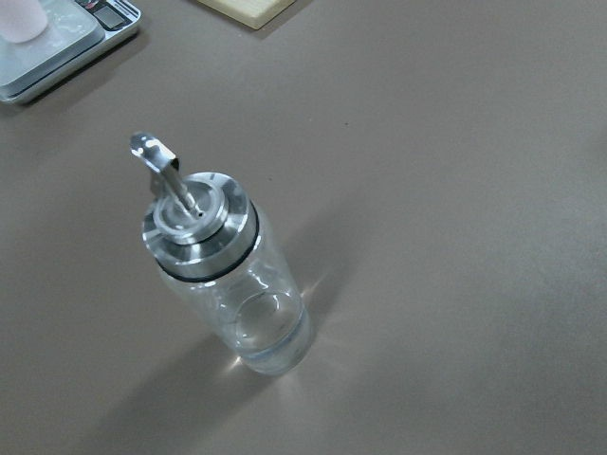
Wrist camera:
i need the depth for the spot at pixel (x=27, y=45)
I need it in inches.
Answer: About 21.3 inches.
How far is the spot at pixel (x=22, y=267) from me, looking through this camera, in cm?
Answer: About 41.3 centimetres.
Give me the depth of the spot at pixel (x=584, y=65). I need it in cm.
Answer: About 41.8 centimetres.
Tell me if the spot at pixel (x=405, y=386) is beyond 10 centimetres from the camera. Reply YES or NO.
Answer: YES.
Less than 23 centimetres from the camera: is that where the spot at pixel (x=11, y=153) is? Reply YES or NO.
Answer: NO.
